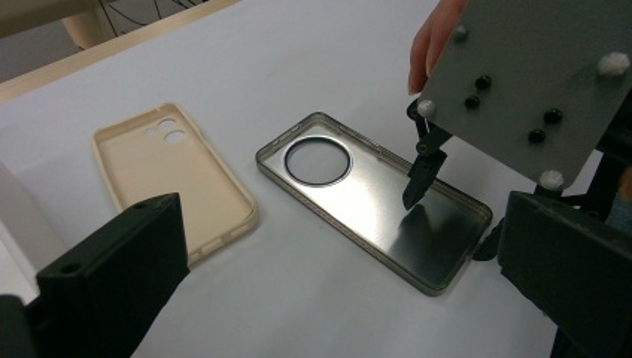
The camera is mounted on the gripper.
Measured from the camera, point (127, 91) is 344 millimetres away.
Measured from the camera, the beige case located at (167, 175) is 260 millimetres away.
Measured from the camera, point (49, 170) is 266 millimetres away.
Measured from the camera, point (328, 123) is 302 millimetres away.
Measured from the camera, point (327, 237) is 221 millimetres away.
